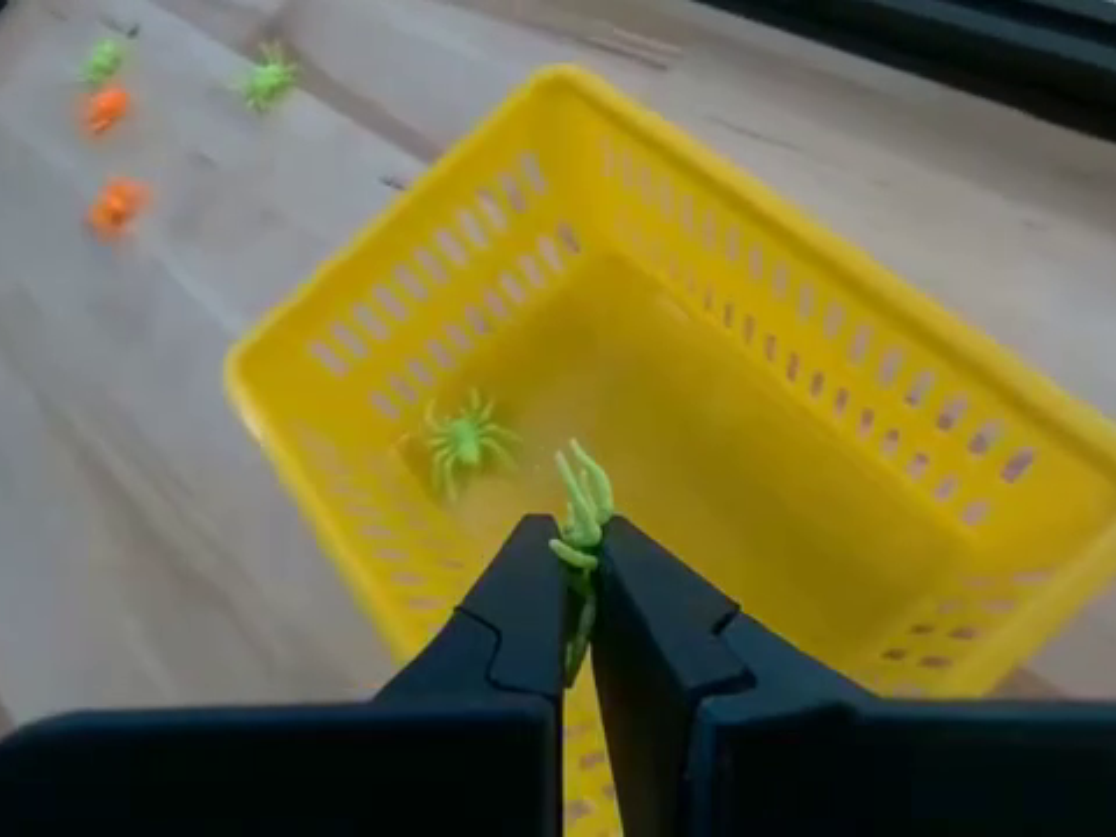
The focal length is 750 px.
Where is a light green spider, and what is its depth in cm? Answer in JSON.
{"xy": [266, 84], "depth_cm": 30.6}
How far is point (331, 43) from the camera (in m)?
0.30
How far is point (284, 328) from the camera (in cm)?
17.8
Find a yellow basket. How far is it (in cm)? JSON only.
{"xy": [907, 501], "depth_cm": 16.6}
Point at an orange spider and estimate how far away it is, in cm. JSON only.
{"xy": [117, 208], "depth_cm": 30.7}
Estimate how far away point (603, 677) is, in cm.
8.8
